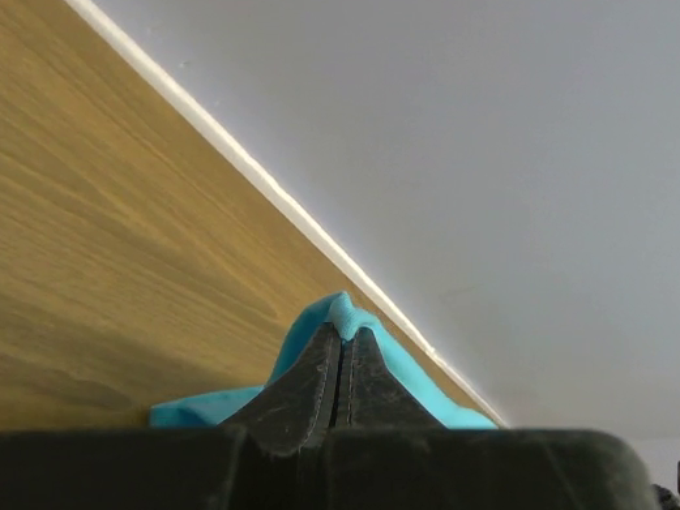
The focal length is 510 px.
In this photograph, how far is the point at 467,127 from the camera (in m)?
0.317

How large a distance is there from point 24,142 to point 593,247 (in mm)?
397

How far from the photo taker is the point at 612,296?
1.580ft

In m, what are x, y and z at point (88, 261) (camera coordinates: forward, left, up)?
(0.201, 0.097, -0.003)

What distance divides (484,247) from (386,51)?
19.9 centimetres

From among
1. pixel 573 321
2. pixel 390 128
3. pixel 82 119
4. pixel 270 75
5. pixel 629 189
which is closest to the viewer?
pixel 82 119

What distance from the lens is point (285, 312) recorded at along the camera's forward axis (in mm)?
313

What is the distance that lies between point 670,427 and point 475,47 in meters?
0.832

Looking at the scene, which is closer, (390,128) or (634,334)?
(390,128)

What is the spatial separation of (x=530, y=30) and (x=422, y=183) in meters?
0.122

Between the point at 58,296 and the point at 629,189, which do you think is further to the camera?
the point at 629,189

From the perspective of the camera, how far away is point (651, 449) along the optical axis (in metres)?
0.876

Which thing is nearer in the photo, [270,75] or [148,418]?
[148,418]

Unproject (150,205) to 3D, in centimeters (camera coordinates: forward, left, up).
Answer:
(23.8, 8.6, 2.2)

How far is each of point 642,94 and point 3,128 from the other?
318 mm

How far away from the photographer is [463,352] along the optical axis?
0.590m

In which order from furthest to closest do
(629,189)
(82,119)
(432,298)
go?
(432,298)
(629,189)
(82,119)

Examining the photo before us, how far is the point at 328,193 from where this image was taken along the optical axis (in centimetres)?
36.6

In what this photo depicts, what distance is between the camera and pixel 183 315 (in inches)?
9.36

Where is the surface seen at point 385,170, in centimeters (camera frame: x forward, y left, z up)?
(34.7, -3.1, 5.7)

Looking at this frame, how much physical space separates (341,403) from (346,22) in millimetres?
226

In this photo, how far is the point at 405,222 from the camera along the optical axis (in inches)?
15.48

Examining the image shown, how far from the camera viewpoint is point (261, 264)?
305 millimetres
